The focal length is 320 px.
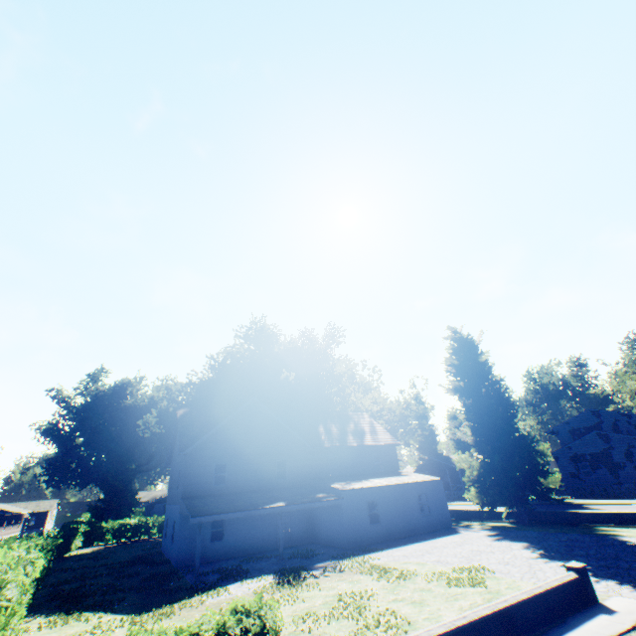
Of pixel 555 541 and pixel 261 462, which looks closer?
pixel 555 541

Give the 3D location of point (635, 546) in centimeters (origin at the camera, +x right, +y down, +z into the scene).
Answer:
(1494, 1073, 1496)

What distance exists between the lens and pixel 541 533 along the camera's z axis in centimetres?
1980

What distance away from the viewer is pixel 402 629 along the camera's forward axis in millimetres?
9031

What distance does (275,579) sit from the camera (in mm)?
15273

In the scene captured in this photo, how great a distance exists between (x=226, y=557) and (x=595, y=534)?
22.9 metres

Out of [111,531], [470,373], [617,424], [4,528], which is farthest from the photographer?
[4,528]

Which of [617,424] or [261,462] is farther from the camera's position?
[617,424]

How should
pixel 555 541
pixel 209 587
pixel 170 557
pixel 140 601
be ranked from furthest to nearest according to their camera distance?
pixel 170 557 > pixel 555 541 > pixel 209 587 > pixel 140 601

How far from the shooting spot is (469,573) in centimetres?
1333

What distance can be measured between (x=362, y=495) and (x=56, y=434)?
6193 cm

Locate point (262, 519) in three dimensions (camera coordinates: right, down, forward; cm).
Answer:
(-418, 1525, 2409)

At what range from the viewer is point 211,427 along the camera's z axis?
27.5 m

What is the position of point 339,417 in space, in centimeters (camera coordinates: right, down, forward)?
(239, 1115, 3550)

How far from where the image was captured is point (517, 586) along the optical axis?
11398 millimetres

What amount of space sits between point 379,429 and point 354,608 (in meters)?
24.7

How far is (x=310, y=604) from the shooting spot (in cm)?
1169

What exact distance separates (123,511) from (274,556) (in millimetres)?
50243

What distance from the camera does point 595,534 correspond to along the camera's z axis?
59.4 ft

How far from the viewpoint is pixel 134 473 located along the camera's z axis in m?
61.6

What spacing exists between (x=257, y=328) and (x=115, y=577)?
33293 mm

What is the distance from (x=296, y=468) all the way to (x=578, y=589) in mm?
20627

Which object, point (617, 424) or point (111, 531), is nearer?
point (111, 531)
